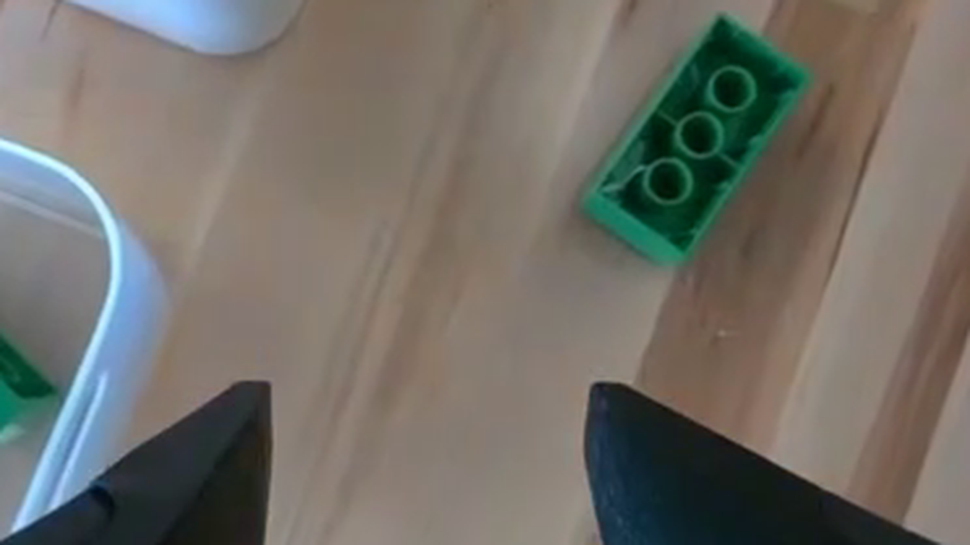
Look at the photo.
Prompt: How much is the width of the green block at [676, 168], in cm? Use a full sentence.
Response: The breadth of the green block at [676, 168] is about 3.4 centimeters.

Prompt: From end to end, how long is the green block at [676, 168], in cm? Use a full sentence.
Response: Judging from the image, the green block at [676, 168] is about 6.8 centimeters long.

